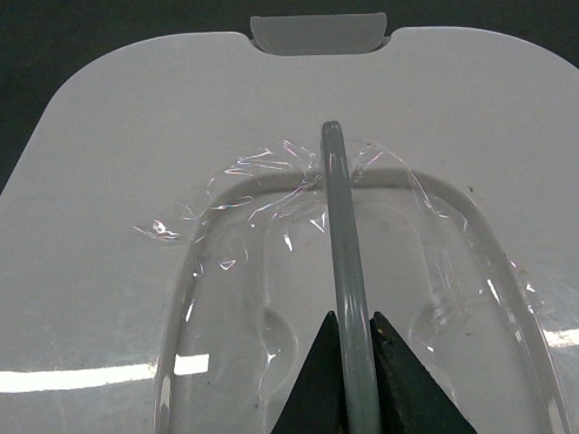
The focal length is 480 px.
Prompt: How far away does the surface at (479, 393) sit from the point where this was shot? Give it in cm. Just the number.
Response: 11.4

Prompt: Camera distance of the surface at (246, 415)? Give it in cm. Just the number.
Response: 11.3

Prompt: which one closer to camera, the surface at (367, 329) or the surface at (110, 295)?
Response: surface at (367, 329)

